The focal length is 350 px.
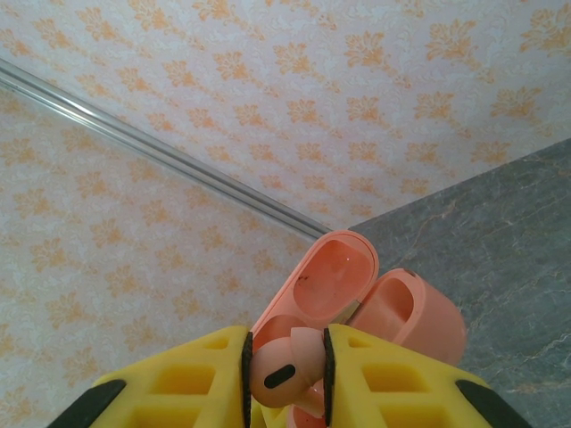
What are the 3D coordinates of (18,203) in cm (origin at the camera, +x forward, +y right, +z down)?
(57.3, -45.0, -1.2)

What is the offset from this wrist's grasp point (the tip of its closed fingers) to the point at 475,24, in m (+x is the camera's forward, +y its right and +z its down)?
(0.271, 0.197, -0.232)

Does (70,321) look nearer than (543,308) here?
No

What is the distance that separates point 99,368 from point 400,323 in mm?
620

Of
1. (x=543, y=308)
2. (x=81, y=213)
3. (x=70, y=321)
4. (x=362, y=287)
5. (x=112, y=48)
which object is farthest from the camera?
(x=81, y=213)

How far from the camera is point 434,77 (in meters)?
0.43

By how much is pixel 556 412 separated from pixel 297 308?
0.40 meters

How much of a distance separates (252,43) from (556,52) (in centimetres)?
34.6

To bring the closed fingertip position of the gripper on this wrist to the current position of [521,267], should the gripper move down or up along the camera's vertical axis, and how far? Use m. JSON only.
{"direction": "down", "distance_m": 0.036}

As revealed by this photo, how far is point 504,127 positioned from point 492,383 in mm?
327

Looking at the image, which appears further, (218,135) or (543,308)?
(218,135)

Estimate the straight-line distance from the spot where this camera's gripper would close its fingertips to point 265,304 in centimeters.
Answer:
67.8

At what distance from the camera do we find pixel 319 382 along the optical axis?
90mm

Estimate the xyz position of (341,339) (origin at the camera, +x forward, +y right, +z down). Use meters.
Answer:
(0.080, 0.012, 0.030)

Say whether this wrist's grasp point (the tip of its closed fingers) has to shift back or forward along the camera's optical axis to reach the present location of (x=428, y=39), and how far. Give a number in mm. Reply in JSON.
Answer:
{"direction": "forward", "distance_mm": 298}

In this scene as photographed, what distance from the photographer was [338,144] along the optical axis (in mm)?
583

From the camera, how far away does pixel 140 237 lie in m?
0.66

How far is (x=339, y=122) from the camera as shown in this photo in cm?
53.8

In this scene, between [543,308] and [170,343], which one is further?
[170,343]

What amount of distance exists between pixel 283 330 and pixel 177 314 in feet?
1.99

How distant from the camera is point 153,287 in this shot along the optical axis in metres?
0.64

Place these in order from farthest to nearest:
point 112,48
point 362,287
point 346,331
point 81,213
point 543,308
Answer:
point 81,213 > point 112,48 > point 543,308 > point 362,287 > point 346,331

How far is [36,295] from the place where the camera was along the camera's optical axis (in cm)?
54.9

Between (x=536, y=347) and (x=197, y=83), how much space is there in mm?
566

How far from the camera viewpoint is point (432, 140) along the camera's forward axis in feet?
1.71

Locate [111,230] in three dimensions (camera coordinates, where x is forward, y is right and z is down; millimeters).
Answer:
(636, -325, 36)

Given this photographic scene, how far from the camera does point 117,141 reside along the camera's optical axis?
68.0 cm
